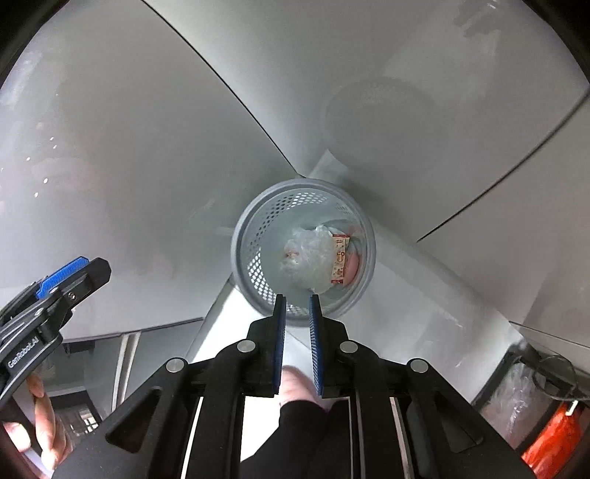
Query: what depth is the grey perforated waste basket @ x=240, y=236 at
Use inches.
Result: 17.0 in or so.
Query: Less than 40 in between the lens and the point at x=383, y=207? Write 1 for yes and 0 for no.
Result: 1
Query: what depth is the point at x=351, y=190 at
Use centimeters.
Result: I'd estimate 44.3 cm.
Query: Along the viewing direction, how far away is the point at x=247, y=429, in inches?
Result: Close to 24.7 in.
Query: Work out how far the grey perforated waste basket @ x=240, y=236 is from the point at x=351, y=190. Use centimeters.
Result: Just about 24.2 cm.
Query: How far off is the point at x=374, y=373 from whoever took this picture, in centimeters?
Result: Roughly 6.4 cm from the viewpoint.
